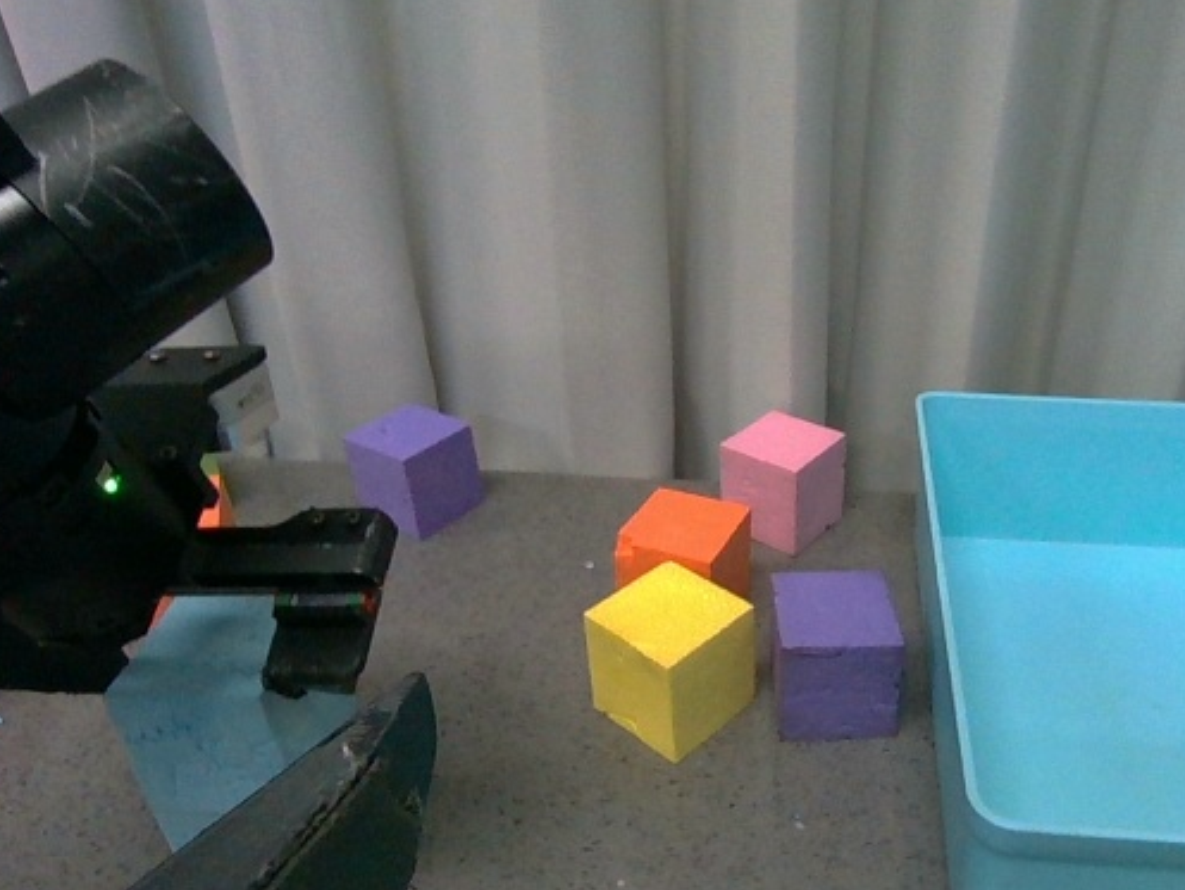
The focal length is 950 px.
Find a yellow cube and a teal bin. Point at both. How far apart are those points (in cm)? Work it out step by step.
Yellow cube: pixel (671, 640), depth: about 43.9 cm
Teal bin: pixel (1121, 557), depth: about 60.2 cm
Gap in the image plane: about 27.8 cm
Depth gap = 60.2 - 43.9 = 16.3 cm
Straight-line distance = sqrt(gap in the image plane^2 + depth gap^2) = sqrt(27.8^2 + 16.3^2) = 32.2 cm
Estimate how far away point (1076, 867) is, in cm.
30.7
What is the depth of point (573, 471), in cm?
69.7
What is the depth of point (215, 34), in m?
0.538
